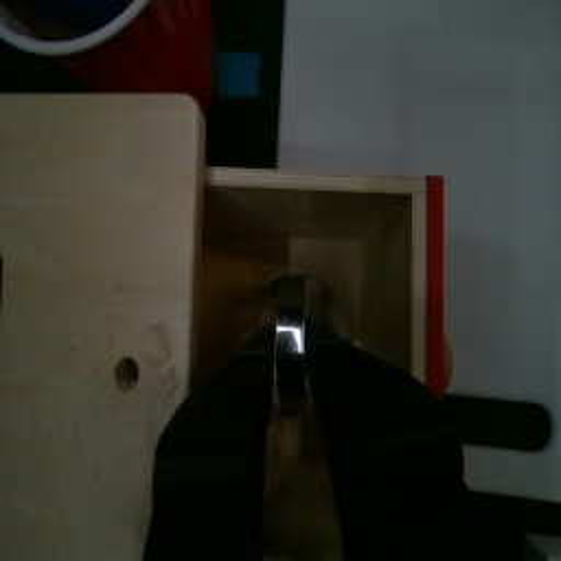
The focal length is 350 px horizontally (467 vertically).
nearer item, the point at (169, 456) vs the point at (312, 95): The point at (169, 456).
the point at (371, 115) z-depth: 21.2 centimetres.
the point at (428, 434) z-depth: 7.2 centimetres.
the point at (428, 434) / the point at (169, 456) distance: 5.4 centimetres.
